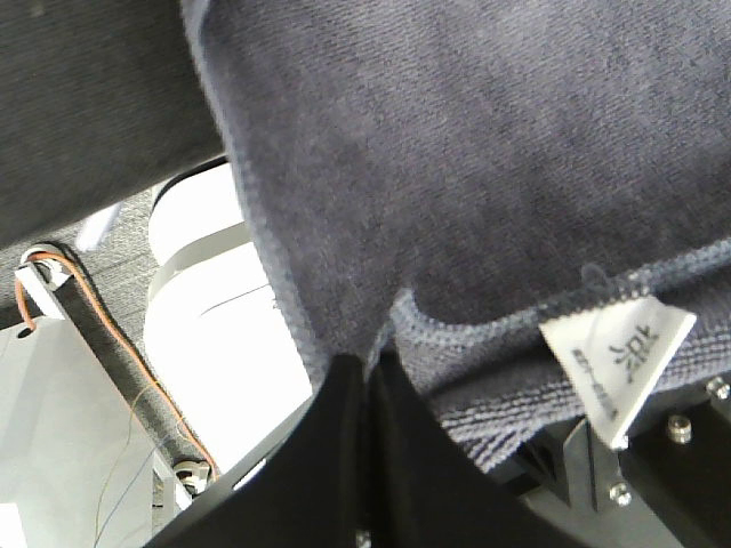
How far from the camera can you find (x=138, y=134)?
167 millimetres

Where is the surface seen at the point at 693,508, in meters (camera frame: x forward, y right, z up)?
(0.213, 0.124, -0.097)

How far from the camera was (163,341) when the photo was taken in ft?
1.387

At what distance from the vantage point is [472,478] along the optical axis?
74mm

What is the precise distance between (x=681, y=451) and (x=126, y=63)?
0.245 meters

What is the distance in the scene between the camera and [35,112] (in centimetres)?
15.5

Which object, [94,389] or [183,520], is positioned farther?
[94,389]

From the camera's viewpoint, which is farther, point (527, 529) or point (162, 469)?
point (162, 469)

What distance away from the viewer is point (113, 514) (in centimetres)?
88.8

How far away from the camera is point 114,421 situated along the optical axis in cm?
101.5

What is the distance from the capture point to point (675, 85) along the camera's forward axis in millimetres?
176

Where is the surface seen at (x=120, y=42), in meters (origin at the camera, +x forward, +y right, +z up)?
(0.153, -0.065, 0.056)

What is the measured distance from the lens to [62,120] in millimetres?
158

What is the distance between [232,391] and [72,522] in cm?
49.6

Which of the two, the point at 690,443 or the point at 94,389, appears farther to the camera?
the point at 94,389

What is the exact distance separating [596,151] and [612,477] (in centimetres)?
15.7

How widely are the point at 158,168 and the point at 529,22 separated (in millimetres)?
125
